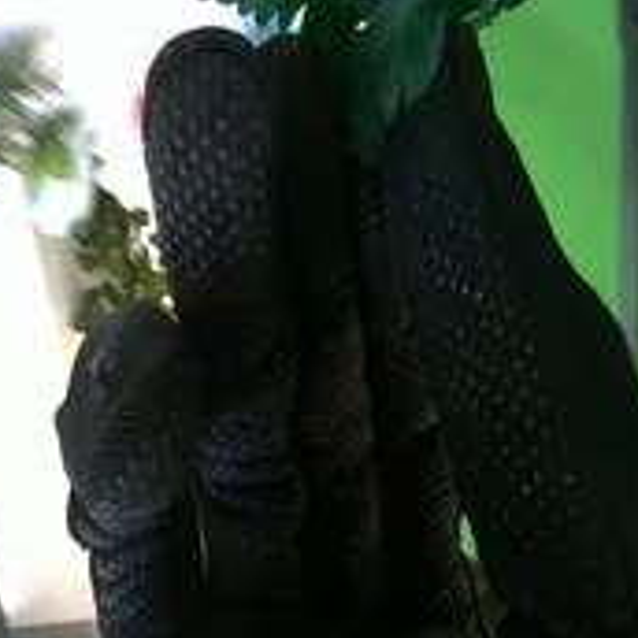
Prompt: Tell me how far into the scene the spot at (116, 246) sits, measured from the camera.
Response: The depth is 292 cm.

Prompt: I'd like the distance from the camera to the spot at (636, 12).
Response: About 45 cm from the camera.

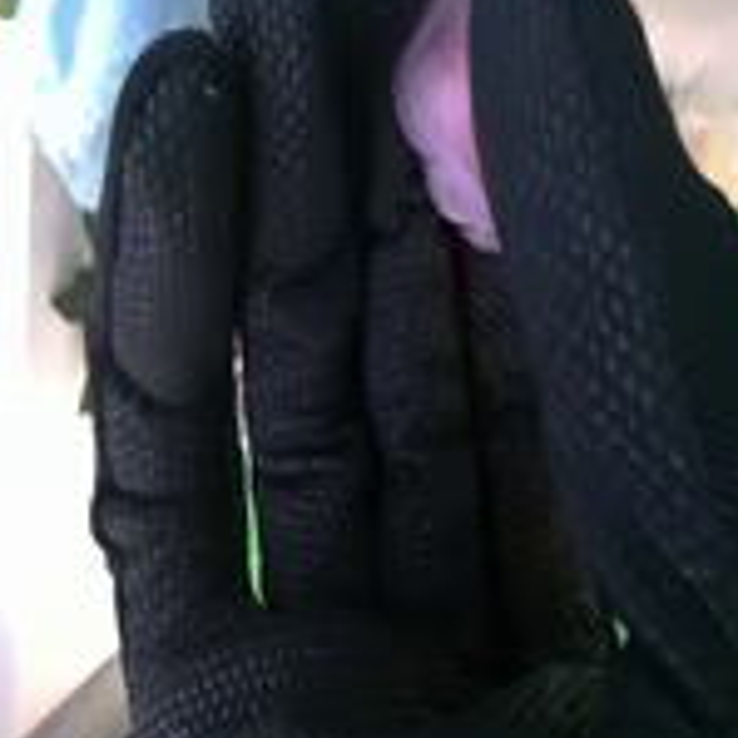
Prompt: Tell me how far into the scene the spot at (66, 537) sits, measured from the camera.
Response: The depth is 286 cm.

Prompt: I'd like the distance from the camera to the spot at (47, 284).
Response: About 260 cm from the camera.

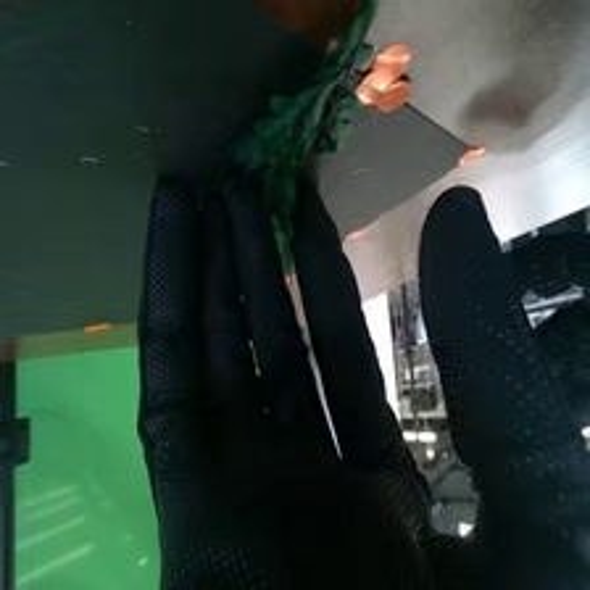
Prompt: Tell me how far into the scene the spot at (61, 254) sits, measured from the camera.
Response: The depth is 16 cm.

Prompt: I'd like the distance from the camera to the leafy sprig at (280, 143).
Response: About 10 cm from the camera.

